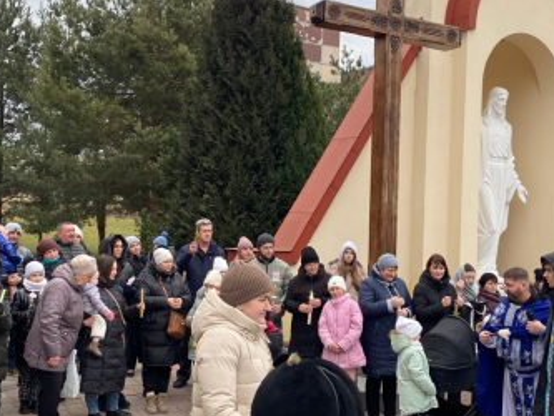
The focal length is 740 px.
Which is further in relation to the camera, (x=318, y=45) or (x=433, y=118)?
(x=318, y=45)

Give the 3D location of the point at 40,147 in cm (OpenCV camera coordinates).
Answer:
(-623, -161, 1954)

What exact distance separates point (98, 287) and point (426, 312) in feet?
11.3

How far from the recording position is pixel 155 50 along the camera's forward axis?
18697 mm

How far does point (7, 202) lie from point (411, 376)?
20.3 metres

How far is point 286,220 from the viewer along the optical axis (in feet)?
33.3

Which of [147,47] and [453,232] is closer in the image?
[453,232]

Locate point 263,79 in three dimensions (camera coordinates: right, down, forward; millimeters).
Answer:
(-230, -2241, 12769)

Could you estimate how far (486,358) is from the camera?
6.79 metres

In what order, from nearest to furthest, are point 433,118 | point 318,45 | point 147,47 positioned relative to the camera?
point 433,118 → point 147,47 → point 318,45

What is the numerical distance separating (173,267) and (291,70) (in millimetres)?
6136

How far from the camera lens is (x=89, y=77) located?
1957 centimetres

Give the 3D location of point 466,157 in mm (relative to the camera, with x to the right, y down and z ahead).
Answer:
(2628, -704, 10158)

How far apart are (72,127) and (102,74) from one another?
1.69 meters

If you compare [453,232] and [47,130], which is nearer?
[453,232]

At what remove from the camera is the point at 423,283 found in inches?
318

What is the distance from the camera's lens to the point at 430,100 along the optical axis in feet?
33.1

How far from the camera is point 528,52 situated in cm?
1165

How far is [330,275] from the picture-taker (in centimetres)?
826

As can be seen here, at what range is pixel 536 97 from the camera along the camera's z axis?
39.4ft

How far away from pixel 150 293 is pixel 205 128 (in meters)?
5.53

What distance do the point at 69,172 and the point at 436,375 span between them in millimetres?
14203

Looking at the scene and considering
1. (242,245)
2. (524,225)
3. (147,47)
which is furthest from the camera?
(147,47)
